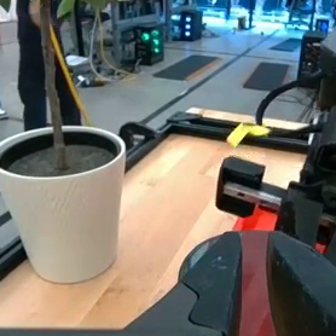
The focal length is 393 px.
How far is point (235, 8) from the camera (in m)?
5.788
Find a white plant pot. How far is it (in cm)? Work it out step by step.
Position in the image: (61, 203)
Edge pixels: (9, 209), (120, 200)
Apparent span = sqrt((120 - 9)^2 + (209 - 200)^2) = 111 px
True span: about 10.5 cm
Distance = focal length * true span / apparent span = 393 * 10.5 / 111 = 37.2 cm
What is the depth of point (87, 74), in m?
4.136
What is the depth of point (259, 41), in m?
6.074
